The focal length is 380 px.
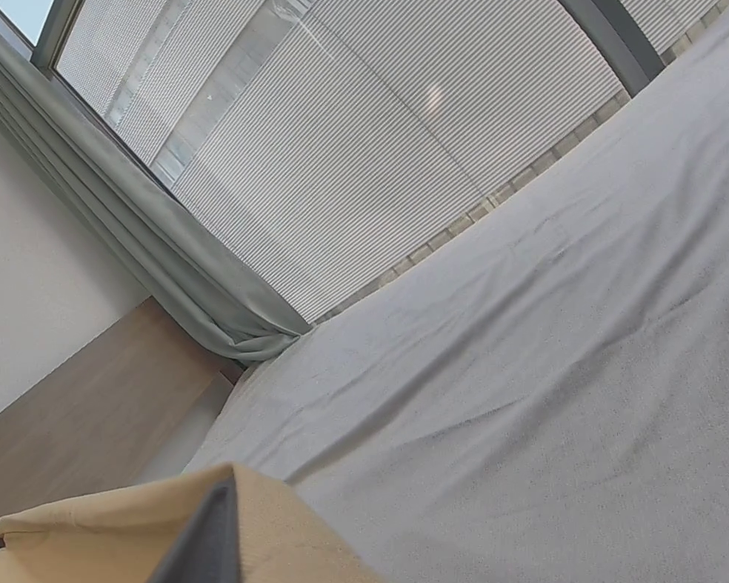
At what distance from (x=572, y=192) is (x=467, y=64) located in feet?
1.718

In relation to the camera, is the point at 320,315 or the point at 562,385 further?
the point at 320,315

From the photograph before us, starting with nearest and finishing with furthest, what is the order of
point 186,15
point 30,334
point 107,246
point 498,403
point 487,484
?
point 487,484
point 498,403
point 30,334
point 186,15
point 107,246

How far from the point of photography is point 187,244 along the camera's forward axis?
3.946 ft

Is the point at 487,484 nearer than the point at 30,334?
Yes

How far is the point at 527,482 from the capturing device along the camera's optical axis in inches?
13.69

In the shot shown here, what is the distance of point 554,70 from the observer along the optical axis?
0.980 meters

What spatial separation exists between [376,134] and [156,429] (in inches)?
45.25

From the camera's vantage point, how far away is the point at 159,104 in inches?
46.69

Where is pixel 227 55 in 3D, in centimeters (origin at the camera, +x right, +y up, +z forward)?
(-41.5, 79.0, 108.6)

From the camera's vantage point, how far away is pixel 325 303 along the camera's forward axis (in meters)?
1.419

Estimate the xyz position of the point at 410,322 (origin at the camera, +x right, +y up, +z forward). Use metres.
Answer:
(0.099, -0.066, 0.838)

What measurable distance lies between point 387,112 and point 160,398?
115.8 centimetres

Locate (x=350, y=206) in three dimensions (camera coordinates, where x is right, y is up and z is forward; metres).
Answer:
(-0.040, 0.278, 1.260)

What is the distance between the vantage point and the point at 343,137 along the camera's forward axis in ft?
3.817

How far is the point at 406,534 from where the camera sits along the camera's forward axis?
15.13 inches

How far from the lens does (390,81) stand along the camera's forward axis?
3.514ft

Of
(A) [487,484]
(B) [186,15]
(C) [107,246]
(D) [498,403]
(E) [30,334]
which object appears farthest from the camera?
(C) [107,246]

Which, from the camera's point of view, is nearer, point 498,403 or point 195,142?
point 498,403

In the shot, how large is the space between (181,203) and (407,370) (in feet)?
3.704

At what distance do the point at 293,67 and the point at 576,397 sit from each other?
114.6 centimetres

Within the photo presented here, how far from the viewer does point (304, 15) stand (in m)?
1.005

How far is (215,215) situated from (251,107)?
1.414 feet
